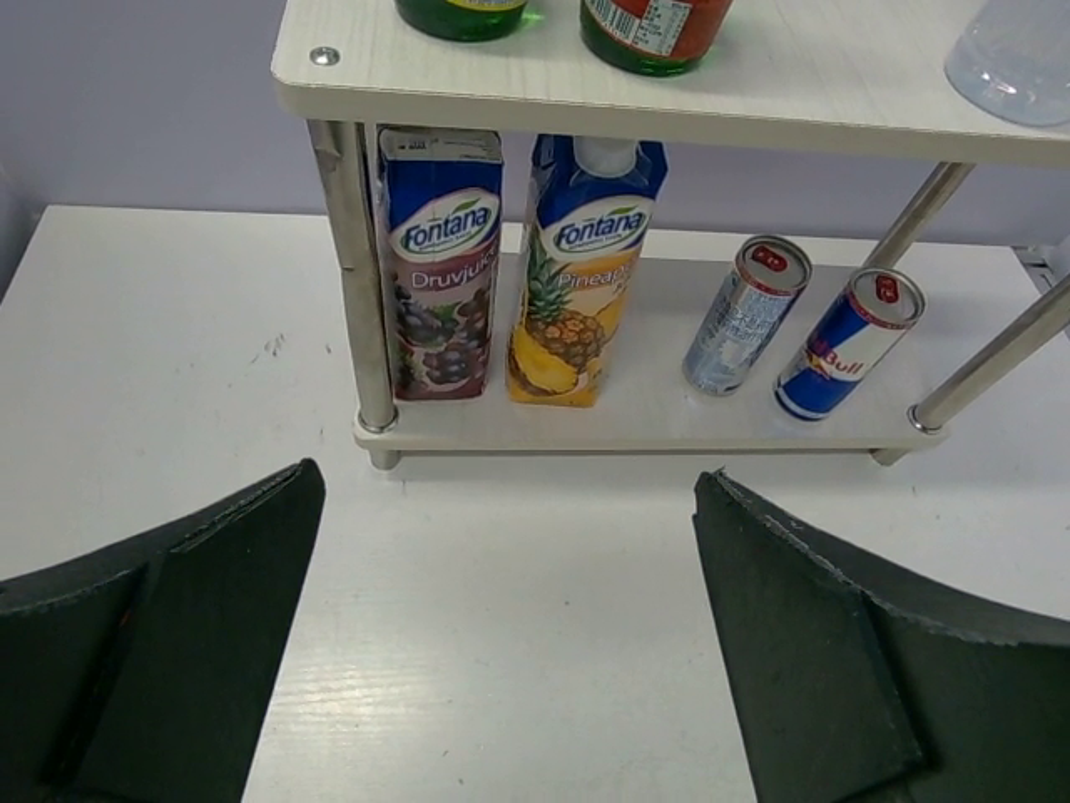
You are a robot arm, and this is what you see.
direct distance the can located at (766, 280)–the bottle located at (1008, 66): 17.4 centimeters
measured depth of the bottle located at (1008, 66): 28.9 centimeters
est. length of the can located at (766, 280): 13.5 centimeters
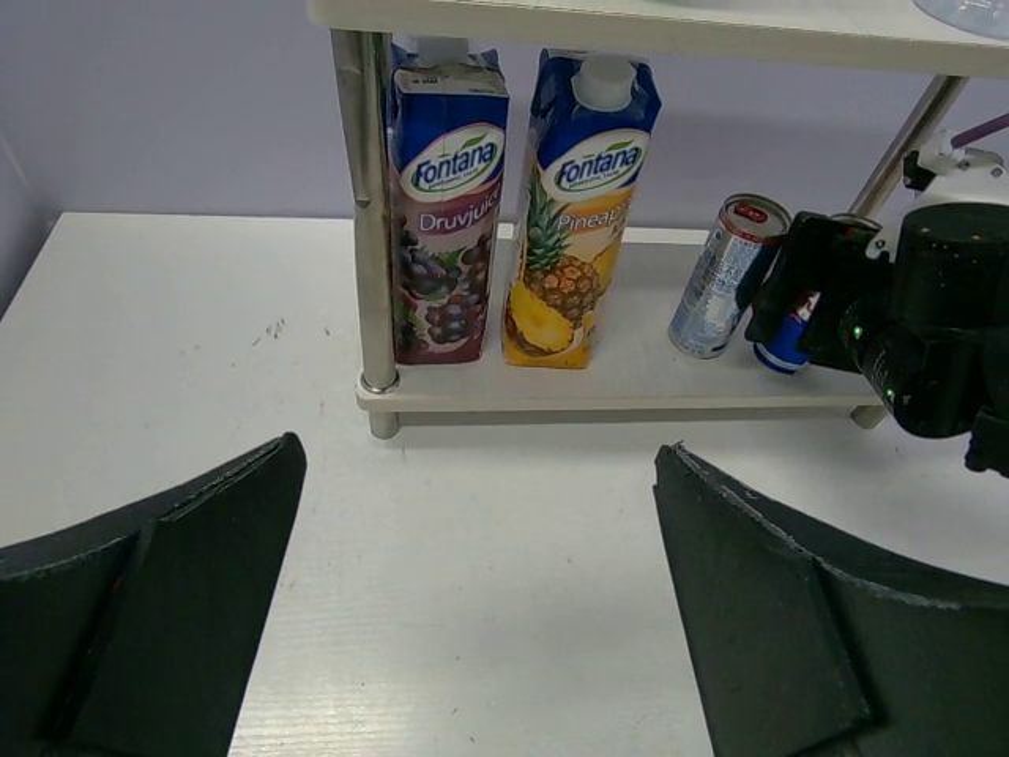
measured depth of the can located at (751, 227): 43.9 centimeters
